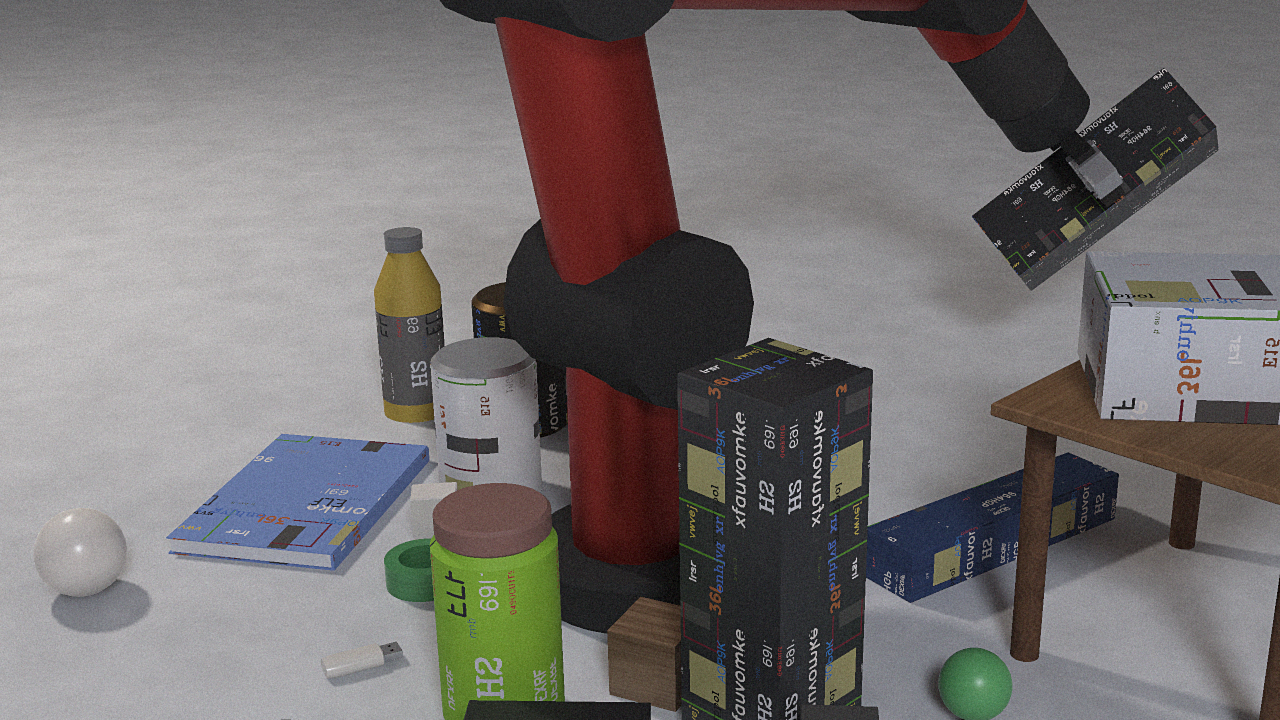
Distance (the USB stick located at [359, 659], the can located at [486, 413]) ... 22.0 cm
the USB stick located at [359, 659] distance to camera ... 90.9 cm
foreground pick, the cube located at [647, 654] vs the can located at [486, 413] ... The cube
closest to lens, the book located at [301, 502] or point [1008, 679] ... Point [1008, 679]
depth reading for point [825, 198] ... 187.9 cm
